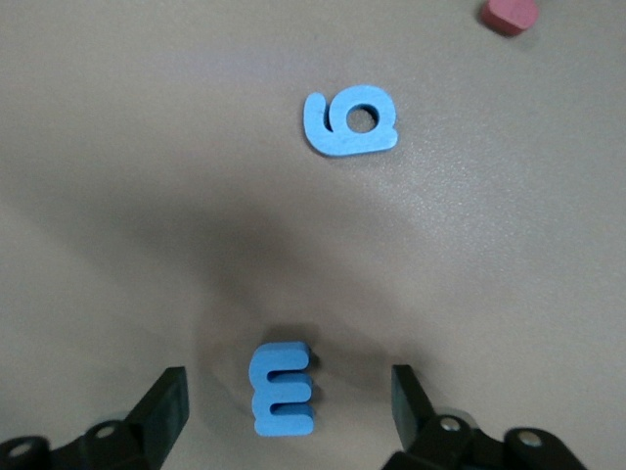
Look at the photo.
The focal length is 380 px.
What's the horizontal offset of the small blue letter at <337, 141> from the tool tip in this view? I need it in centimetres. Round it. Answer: Probably 2 cm right.
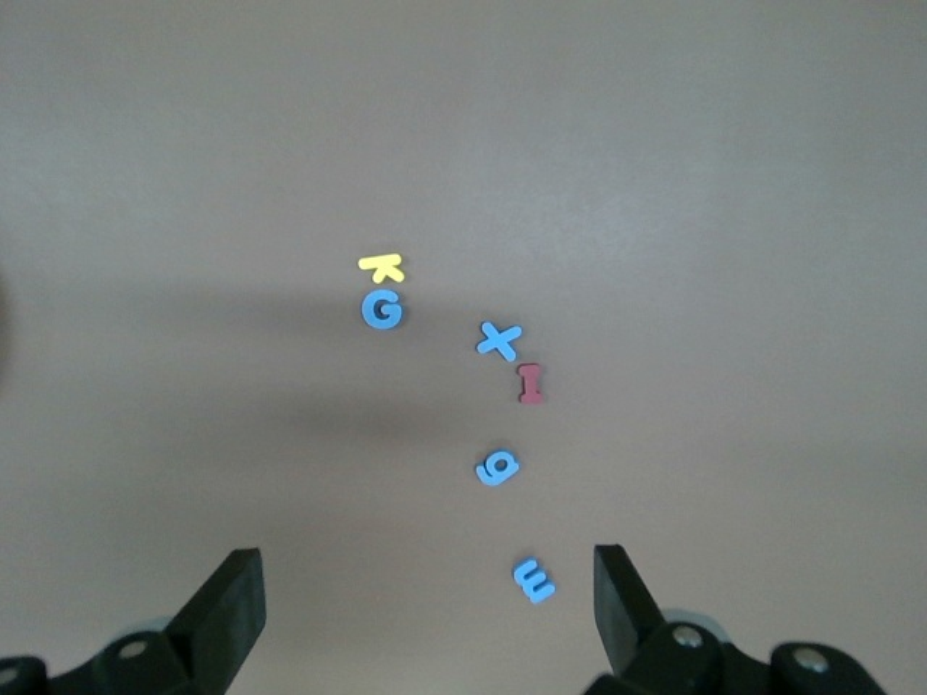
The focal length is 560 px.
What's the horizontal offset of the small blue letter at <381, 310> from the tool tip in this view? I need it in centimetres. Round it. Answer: Probably 6 cm left.
